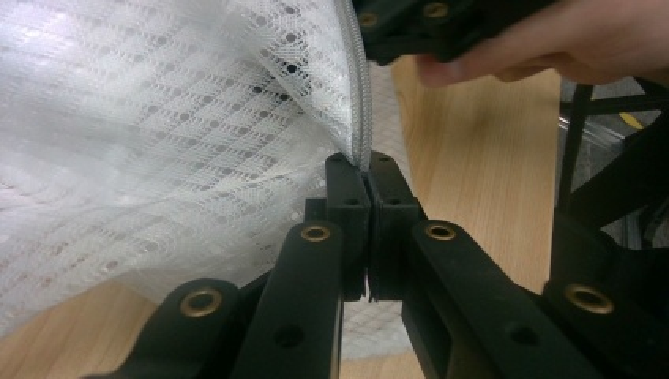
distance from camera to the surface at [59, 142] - 6.0 inches
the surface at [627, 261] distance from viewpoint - 12.3 inches
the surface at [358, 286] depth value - 3.4 inches
